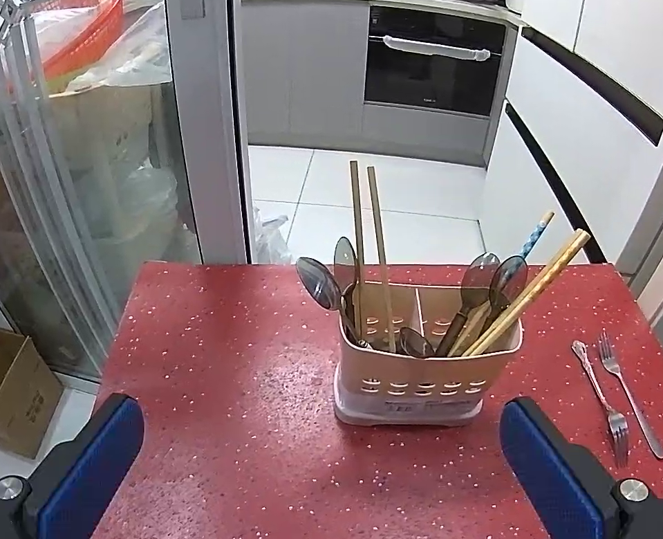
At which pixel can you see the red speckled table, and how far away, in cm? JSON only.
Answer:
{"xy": [244, 478], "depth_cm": 36.8}

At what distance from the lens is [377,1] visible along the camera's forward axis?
1.541 m

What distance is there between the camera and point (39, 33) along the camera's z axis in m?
0.438

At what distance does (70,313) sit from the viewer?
0.767 meters

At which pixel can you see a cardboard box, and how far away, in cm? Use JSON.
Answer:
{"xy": [2, 388], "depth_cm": 72.3}

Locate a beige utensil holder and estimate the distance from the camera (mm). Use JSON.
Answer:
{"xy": [428, 382], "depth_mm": 359}

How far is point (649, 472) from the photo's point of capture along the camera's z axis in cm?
35.3

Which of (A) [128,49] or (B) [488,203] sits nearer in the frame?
(A) [128,49]

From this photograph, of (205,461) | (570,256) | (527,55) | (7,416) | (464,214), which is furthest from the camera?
(464,214)

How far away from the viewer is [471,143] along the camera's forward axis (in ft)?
6.305

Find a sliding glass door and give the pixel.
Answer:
[52,93]

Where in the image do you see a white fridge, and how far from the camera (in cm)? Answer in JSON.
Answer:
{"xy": [626, 30], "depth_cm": 55.3}

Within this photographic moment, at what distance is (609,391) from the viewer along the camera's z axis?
1.445 ft

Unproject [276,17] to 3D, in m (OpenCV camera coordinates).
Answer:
(-0.236, -1.110, 1.632)

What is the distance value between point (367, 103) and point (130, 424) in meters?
1.958

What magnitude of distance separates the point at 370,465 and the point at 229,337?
226mm

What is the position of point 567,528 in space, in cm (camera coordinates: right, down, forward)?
(5.0, 5.4, 6.7)

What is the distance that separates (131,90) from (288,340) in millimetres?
462

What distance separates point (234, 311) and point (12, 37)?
1.680 ft

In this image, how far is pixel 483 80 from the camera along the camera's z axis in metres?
1.703

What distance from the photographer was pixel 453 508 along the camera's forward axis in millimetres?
350

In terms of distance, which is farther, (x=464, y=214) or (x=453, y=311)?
(x=464, y=214)
